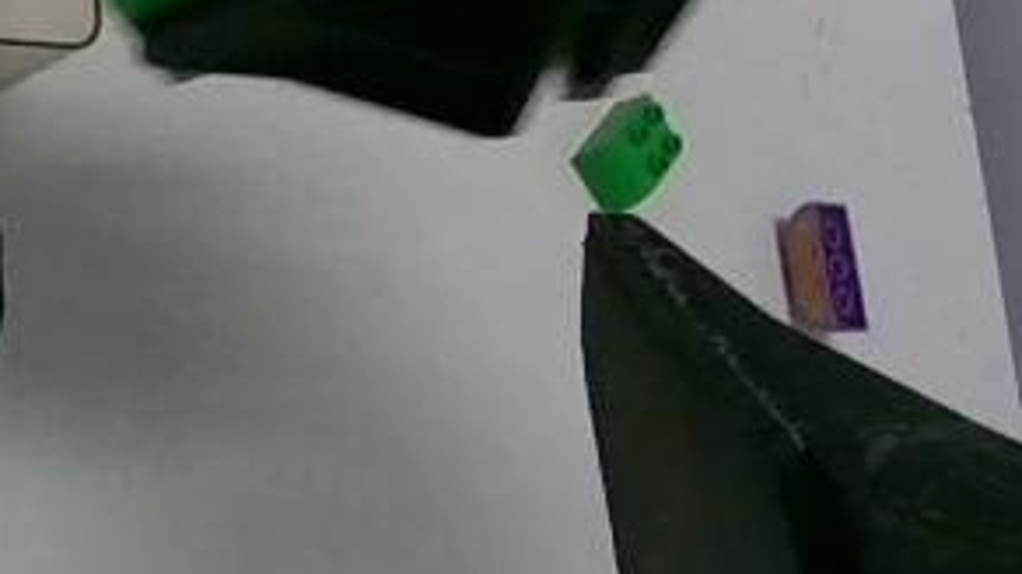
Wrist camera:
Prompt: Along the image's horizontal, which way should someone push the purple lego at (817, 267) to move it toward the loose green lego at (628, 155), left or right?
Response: left

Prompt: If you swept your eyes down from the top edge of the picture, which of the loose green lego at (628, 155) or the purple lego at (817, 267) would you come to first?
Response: the loose green lego

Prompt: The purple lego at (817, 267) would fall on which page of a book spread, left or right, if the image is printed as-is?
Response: right

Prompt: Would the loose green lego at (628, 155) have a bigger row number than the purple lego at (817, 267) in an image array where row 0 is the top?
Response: no

